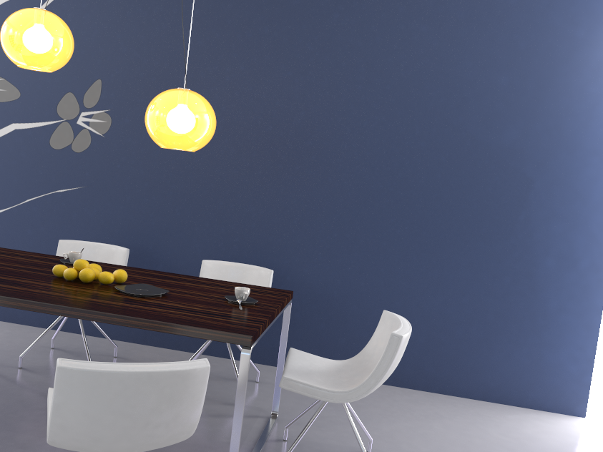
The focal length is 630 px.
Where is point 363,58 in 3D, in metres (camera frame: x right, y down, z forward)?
(0.45, -1.21, 4.57)

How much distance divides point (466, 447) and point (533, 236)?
5.21 ft

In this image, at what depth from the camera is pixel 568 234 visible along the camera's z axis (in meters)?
4.46

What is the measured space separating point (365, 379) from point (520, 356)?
2.03 meters

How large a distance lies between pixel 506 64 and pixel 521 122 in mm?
424

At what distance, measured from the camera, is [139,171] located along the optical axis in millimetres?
4873

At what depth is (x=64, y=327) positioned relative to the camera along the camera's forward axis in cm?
505

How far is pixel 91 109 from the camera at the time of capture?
490 centimetres

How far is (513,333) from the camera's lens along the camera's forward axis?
179 inches

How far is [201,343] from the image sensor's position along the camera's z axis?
4896mm

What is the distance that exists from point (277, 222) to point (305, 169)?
45 cm

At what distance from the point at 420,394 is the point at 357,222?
1.33 m

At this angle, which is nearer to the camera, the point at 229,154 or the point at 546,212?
the point at 546,212

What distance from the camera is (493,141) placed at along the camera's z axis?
4487mm

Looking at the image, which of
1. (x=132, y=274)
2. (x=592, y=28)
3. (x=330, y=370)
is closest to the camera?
(x=330, y=370)

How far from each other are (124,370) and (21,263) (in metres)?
1.89

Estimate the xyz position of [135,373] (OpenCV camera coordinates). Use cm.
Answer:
(-53, 47, 204)

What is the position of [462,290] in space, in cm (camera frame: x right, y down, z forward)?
(116, 46, 459)

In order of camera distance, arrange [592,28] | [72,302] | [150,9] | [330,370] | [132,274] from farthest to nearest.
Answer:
[150,9], [592,28], [132,274], [330,370], [72,302]

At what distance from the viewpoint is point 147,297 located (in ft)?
10.3

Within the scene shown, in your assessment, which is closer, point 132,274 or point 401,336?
point 401,336

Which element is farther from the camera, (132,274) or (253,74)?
(253,74)

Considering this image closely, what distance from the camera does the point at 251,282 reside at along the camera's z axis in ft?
14.4
